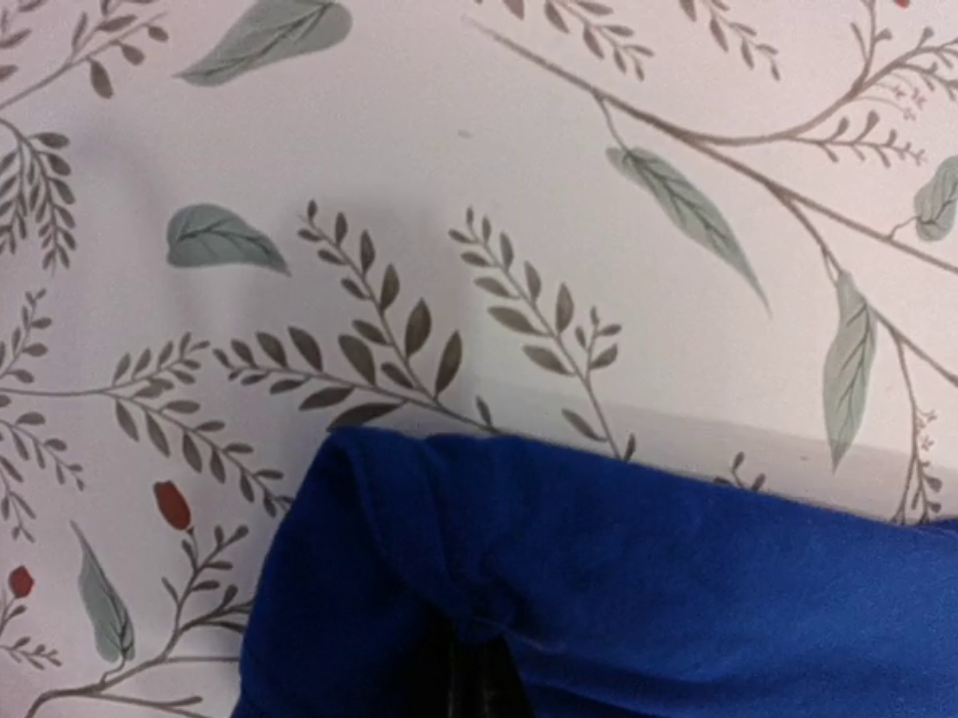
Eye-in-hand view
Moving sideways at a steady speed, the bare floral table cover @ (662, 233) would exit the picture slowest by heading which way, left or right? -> left
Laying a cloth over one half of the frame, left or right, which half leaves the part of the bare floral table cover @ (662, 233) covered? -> right
